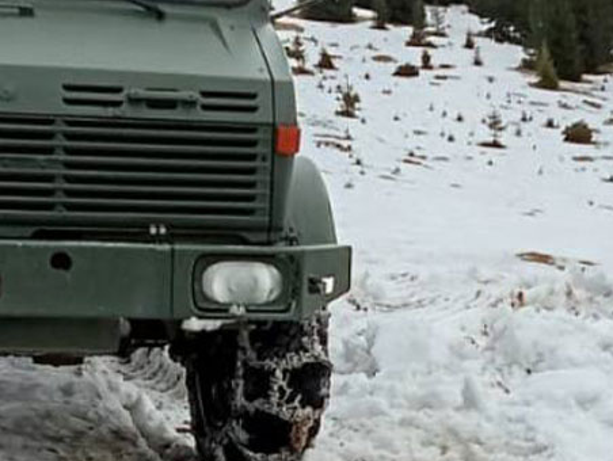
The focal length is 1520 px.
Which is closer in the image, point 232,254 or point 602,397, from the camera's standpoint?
point 232,254

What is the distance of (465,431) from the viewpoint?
5.85 m

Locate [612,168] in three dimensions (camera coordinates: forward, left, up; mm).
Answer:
(19689, -4000, 805)

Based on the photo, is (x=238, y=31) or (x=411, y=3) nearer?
(x=238, y=31)

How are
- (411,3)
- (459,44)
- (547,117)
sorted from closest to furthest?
1. (547,117)
2. (459,44)
3. (411,3)

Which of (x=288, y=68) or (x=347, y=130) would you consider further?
(x=347, y=130)

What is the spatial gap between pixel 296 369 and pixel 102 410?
1282mm

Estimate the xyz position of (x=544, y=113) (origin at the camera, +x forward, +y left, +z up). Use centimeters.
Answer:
(2439, -385, 190)

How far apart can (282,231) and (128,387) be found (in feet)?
7.20

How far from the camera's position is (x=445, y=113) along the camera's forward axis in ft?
72.4

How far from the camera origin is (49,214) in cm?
479

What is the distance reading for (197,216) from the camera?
489 cm

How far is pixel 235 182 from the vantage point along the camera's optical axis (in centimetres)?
490

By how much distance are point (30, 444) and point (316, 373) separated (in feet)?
3.60

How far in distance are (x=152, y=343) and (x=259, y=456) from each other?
1.80 ft

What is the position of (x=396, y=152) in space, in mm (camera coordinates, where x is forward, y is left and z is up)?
(17776, -1058, 915)

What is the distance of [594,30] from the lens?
124ft

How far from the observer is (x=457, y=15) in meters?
45.0

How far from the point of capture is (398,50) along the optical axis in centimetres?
2950

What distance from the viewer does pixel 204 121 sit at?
4.84 metres

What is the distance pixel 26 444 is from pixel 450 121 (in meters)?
16.3

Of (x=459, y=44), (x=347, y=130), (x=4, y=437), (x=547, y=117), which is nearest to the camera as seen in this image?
(x=4, y=437)

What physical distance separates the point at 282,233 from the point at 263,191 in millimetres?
174
